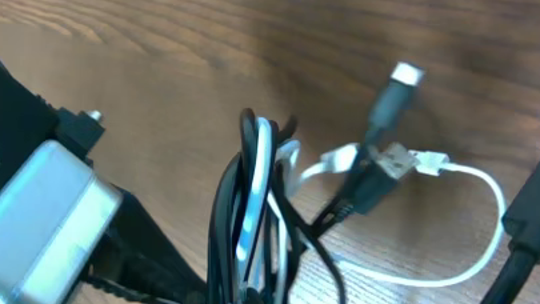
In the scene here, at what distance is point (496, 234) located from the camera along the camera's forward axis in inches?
10.26

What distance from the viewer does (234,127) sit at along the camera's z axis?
14.24 inches

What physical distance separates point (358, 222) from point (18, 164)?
0.242 m

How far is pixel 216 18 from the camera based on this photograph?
389 mm

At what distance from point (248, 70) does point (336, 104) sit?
85mm

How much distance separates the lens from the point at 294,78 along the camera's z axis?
1.121 ft

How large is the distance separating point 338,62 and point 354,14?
3.5 centimetres

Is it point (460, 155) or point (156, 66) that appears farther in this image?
point (156, 66)

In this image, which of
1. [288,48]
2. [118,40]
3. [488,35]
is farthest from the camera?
[118,40]

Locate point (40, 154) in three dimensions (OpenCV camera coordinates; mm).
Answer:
(-53, 0, 95)

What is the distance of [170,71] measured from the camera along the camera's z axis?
16.09 inches

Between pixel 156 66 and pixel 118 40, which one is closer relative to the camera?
pixel 156 66

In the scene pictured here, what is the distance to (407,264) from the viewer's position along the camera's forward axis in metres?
0.281

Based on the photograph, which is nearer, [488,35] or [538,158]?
[538,158]

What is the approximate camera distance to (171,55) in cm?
41.1

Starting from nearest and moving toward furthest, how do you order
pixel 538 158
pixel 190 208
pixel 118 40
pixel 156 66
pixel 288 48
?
pixel 538 158, pixel 288 48, pixel 190 208, pixel 156 66, pixel 118 40

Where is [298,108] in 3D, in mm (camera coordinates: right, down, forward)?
(20, -32, 335)

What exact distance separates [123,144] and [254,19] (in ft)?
0.588

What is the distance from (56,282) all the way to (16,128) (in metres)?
0.039

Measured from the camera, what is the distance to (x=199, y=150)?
1.237 ft

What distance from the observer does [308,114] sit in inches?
13.01

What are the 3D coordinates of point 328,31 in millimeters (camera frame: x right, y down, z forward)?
(42, -89, 333)

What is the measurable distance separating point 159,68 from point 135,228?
0.282 m
